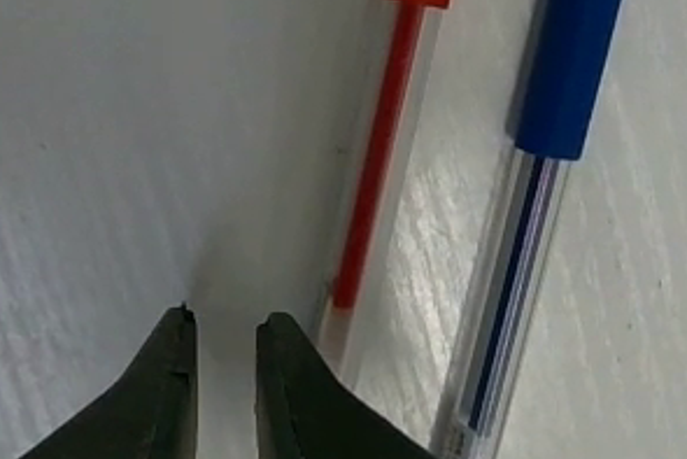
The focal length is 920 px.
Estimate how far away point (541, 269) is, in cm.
15.1
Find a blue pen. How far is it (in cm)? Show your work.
Position in the image: (576, 33)
Endpoints: (518, 122), (584, 139)
Size in pixels = √((584 − 518)² + (139 − 122)²) = 68 px
Real size ≈ 1.0 cm
Depth = focal length × real size ÷ size in pixels = 920 × 1.0 ÷ 68 = 13.5 cm
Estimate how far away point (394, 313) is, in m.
0.154
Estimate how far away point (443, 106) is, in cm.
14.5
